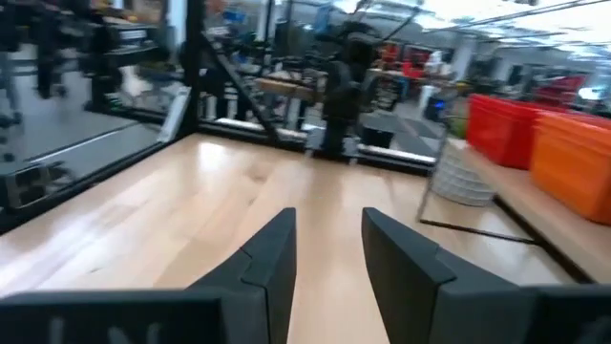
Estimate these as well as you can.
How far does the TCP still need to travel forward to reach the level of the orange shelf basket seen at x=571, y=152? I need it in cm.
The orange shelf basket seen at x=571, y=152: 18 cm.
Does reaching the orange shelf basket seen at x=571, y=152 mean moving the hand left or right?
Easy: right.
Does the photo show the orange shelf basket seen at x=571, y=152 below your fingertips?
No.
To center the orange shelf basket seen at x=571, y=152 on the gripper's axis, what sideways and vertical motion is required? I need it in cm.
It's 24 cm right and 3 cm down.
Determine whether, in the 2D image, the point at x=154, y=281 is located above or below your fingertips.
The point at x=154, y=281 appears below the fingertips in the 2D image.
